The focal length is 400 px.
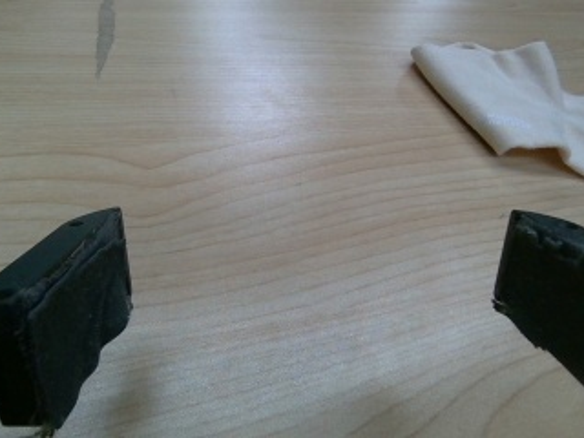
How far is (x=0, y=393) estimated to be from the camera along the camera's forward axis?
0.058 m

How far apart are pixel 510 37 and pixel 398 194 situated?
0.213 m

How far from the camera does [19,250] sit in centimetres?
12.1

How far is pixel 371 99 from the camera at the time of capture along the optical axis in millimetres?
211

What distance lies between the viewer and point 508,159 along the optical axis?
0.197m

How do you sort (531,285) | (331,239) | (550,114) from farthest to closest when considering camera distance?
(550,114), (331,239), (531,285)

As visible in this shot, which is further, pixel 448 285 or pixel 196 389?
pixel 448 285

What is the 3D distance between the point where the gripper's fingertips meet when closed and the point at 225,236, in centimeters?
3.7

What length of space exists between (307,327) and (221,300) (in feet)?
0.091

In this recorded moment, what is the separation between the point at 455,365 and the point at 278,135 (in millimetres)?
114

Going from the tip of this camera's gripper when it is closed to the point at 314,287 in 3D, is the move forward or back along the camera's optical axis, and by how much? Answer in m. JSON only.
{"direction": "forward", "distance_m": 0.018}

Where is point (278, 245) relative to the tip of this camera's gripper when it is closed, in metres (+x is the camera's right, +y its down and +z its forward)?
(-0.009, 0.002, 0.026)

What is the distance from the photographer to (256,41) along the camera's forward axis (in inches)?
9.12

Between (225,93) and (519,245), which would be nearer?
(519,245)

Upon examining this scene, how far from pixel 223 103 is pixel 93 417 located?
5.52 inches

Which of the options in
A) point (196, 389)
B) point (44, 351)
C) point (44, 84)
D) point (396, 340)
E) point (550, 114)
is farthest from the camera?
point (550, 114)

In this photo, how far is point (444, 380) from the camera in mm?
119

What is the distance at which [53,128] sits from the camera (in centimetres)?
15.8

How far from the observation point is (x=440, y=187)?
0.175 meters

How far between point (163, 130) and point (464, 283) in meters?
0.134

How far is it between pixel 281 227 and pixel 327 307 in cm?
3.5

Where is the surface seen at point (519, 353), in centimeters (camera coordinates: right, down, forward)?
(7.3, 4.3, 13.0)

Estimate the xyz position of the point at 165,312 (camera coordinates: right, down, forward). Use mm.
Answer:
(-38, 28, 117)

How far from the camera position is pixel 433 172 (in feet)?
0.593

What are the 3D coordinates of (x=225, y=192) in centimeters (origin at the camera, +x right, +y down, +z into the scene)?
(-2.6, -1.0, 15.2)

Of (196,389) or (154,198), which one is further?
(154,198)

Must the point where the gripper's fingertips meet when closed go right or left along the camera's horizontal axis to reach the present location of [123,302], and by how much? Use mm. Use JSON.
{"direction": "left", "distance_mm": 40}
